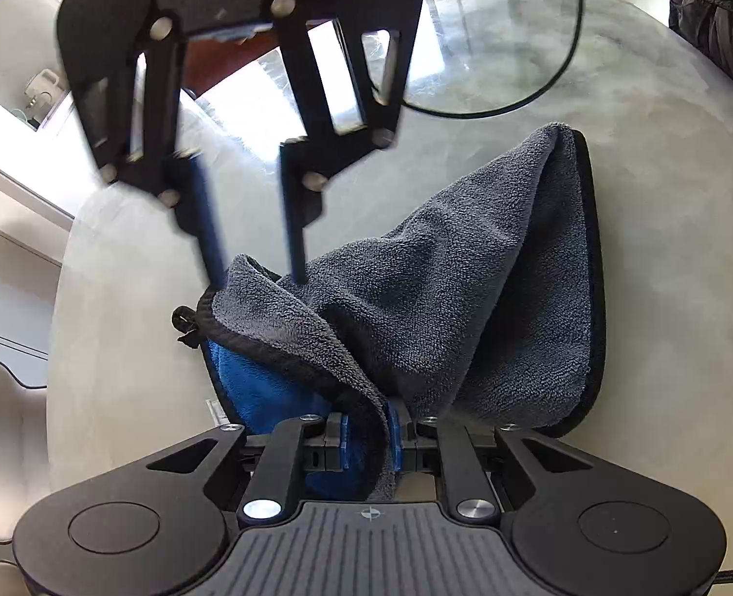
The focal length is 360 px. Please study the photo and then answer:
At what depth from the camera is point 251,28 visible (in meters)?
0.07

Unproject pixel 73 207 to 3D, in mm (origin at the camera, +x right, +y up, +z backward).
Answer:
(-959, 313, -877)

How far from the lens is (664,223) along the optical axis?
13.4cm

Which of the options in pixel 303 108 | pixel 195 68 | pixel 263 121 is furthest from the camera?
pixel 195 68

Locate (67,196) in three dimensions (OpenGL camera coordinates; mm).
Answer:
(-976, 350, -855)

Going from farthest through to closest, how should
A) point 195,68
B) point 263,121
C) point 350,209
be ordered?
1. point 195,68
2. point 263,121
3. point 350,209

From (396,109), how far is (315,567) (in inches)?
3.71

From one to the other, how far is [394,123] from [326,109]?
1.7 centimetres

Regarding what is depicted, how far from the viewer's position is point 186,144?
326mm

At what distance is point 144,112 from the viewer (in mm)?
71

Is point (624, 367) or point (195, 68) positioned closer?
point (624, 367)

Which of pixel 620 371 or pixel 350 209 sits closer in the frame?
pixel 620 371

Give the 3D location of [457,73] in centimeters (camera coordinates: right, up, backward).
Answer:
(6.4, 16.0, -21.7)

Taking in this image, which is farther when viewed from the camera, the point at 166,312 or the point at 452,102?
the point at 166,312

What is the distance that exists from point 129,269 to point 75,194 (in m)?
1.02

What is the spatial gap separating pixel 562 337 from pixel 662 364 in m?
0.05

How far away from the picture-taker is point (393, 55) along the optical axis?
0.07 meters

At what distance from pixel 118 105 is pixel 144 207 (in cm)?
29.6

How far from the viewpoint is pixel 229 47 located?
615mm

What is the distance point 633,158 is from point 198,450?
23.3 centimetres

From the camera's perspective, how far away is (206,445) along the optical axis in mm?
79

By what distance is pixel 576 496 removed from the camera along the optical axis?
5.5 cm

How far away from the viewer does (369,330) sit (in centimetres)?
13.7
